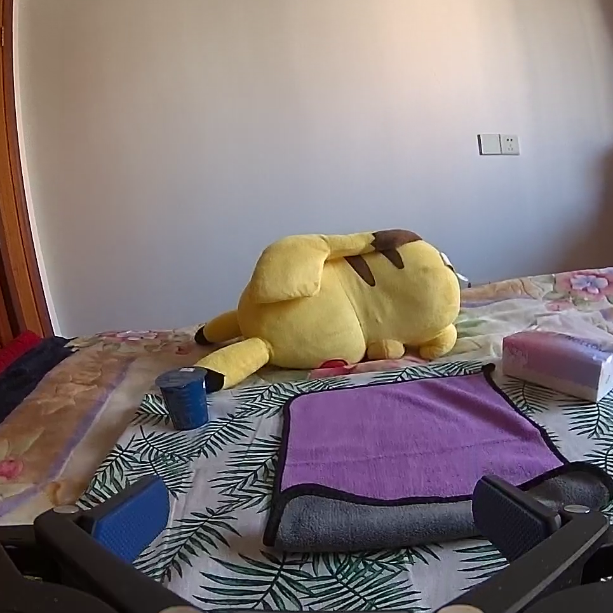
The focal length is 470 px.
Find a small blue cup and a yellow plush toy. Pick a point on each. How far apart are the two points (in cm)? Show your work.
Small blue cup: pixel (183, 401), depth ~ 57.8 cm
Yellow plush toy: pixel (352, 312), depth ~ 78.1 cm
Difference in the image plane ~ 26.1 cm
Depth difference = 78.1 - 57.8 = 20.3 cm
Straight-line distance = sqrt(difference in the image plane**2 + depth difference**2) = sqrt(26.1**2 + 20.3**2) = 33.1 cm
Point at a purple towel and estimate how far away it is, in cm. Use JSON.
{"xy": [409, 432], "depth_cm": 51.9}
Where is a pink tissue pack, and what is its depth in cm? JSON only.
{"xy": [561, 366], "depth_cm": 55.8}
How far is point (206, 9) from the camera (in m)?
1.395
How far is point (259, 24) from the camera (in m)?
1.434
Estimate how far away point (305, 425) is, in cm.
56.3
